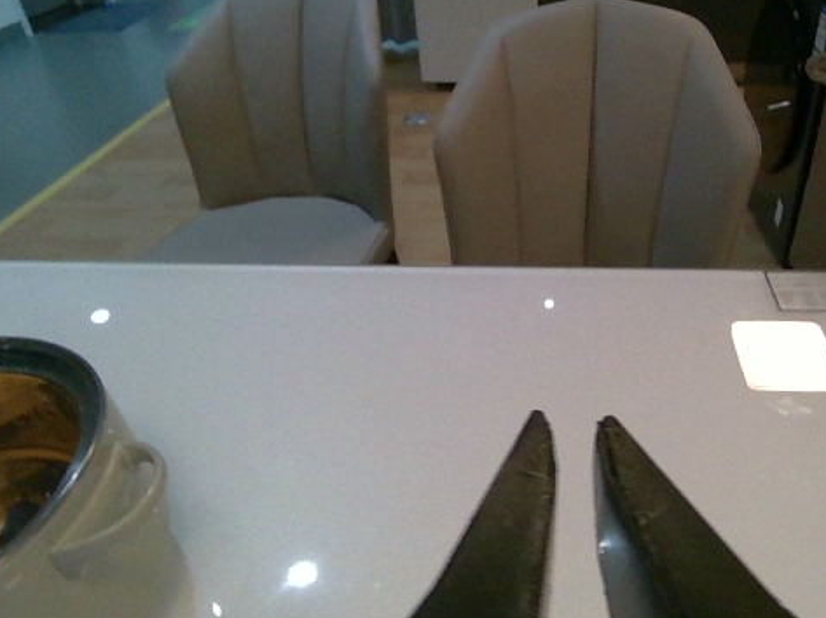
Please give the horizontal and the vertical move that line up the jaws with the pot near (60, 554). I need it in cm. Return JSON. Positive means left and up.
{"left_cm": 23.3, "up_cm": -21.7}
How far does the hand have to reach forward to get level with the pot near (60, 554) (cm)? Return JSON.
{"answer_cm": 15.1}
